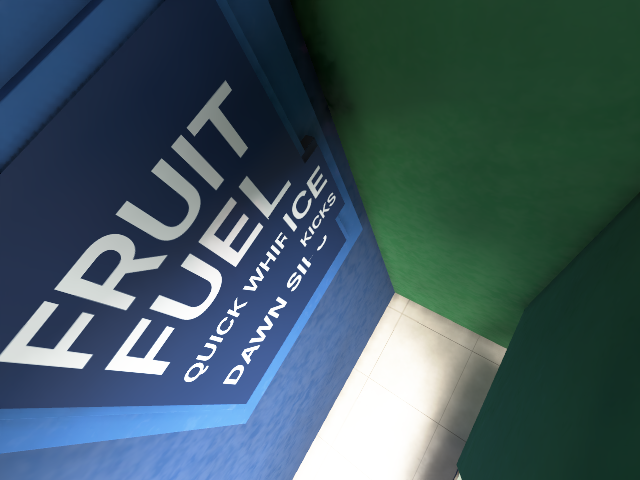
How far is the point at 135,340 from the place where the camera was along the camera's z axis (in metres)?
0.532

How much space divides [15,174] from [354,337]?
190.0 centimetres

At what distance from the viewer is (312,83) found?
0.814m

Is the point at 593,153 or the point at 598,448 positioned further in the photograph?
the point at 593,153

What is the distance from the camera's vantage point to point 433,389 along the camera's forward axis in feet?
6.956

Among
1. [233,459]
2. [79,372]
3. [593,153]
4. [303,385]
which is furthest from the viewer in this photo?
[303,385]

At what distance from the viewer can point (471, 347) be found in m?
2.156

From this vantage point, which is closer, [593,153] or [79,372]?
[79,372]

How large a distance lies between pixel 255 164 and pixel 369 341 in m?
2.031

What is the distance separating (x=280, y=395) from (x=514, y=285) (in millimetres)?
1056

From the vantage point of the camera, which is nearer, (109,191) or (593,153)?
(109,191)

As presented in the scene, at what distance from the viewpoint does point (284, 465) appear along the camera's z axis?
1874 mm

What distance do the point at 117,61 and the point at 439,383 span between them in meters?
2.322

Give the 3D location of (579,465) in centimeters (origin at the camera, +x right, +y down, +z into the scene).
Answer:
(29.0, 25.2, 36.4)

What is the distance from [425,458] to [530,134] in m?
2.056

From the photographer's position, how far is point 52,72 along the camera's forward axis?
0.332m

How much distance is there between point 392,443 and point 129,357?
2.030 meters

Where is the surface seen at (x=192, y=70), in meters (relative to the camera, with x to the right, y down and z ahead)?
(-0.170, -0.227, 0.436)

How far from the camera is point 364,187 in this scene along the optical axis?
3.974 feet

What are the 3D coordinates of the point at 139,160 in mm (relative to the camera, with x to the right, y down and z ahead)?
(-235, -104, 425)

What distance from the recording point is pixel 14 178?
0.331 metres

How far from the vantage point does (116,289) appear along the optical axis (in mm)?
470

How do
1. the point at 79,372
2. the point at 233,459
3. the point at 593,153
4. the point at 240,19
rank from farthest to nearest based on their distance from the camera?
the point at 233,459, the point at 593,153, the point at 240,19, the point at 79,372
